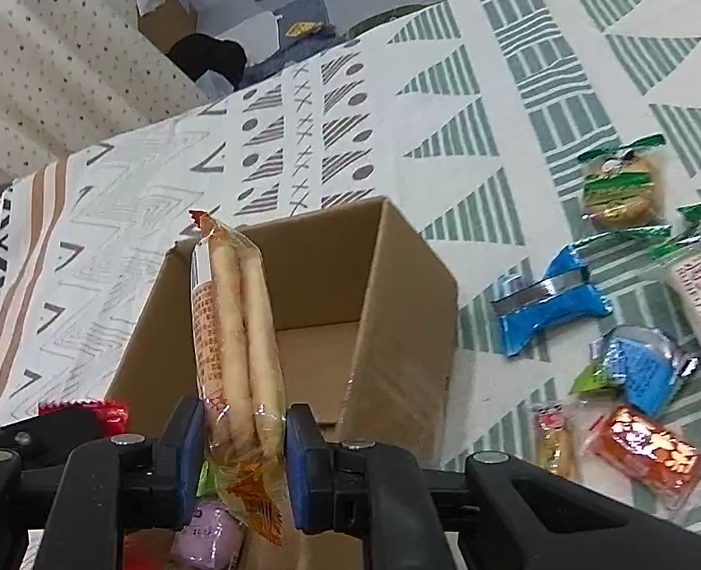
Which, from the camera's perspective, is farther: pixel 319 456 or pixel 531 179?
pixel 531 179

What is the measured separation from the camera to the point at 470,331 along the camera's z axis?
349 millimetres

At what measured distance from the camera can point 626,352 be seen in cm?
26.9

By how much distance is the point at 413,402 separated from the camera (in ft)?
0.88

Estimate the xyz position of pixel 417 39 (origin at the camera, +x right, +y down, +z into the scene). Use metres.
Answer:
(0.069, -0.228, 0.542)

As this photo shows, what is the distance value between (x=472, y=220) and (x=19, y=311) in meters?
0.50

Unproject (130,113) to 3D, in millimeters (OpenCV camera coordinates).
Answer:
(-325, -259, 854)

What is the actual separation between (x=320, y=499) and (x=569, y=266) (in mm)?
266

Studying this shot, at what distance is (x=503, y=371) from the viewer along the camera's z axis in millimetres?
324

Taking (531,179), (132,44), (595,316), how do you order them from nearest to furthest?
1. (595,316)
2. (531,179)
3. (132,44)

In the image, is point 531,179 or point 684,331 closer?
point 684,331

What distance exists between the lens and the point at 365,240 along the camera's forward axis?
1.034 ft

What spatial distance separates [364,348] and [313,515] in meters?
0.15

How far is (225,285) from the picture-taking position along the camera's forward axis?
0.510 ft

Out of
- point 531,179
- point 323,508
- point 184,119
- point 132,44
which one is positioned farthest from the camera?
point 132,44

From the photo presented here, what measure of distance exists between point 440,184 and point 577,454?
224 mm

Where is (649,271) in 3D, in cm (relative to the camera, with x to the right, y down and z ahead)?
(16.8, -0.6, 31.3)

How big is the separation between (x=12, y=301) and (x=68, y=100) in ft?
1.14

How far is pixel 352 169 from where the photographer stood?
0.48 metres

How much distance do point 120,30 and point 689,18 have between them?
2.599 feet

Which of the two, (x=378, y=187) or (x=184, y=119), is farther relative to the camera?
(x=184, y=119)

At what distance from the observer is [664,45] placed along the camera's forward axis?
0.39m

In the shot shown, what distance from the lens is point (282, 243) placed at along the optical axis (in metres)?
0.33
